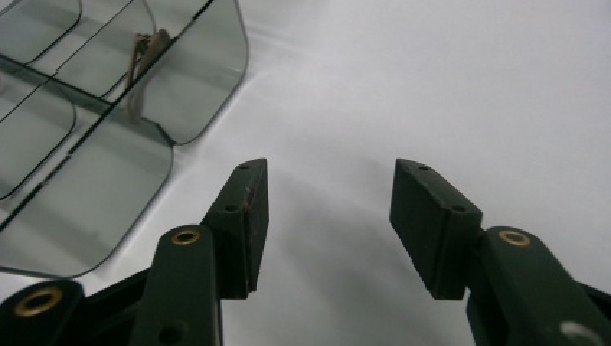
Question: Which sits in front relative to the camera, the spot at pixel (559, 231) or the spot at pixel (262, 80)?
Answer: the spot at pixel (559, 231)

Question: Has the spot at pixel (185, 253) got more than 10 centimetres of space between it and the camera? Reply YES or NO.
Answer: NO

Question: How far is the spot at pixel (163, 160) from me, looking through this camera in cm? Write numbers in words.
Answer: thirteen centimetres

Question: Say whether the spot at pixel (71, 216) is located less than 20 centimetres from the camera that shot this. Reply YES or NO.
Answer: YES

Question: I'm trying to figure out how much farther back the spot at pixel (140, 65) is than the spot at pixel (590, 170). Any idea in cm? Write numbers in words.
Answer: four centimetres

